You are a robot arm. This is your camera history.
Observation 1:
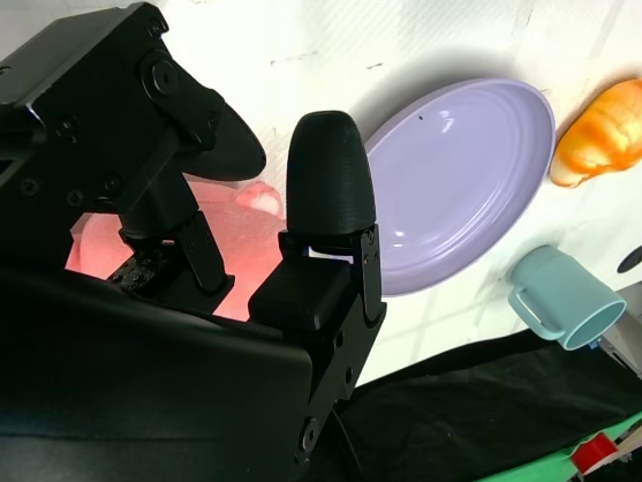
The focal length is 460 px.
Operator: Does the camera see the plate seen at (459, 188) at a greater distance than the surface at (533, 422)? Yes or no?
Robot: No.
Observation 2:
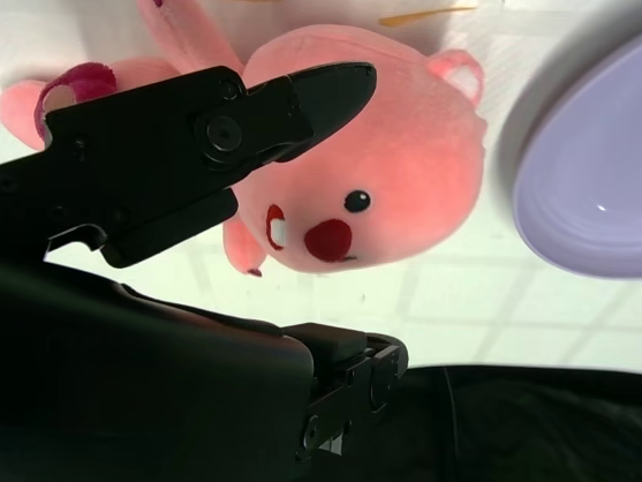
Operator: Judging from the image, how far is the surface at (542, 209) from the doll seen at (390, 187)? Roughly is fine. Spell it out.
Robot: One hundred sixty-eight millimetres.
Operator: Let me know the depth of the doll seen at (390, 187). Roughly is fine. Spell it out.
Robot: One hundred sixty-nine millimetres.
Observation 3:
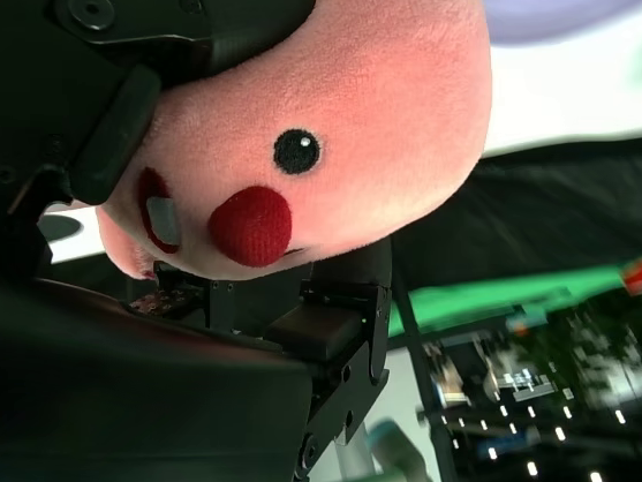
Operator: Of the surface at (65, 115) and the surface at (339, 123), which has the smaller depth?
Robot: The surface at (65, 115).
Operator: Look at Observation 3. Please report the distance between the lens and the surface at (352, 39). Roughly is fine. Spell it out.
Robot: Eighty millimetres.
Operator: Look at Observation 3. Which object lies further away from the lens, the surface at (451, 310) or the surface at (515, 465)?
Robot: The surface at (515, 465).
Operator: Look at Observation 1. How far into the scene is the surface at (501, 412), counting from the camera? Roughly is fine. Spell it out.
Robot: Eight hundred eighty-eight millimetres.
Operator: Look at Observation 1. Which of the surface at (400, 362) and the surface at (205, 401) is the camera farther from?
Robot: The surface at (400, 362).
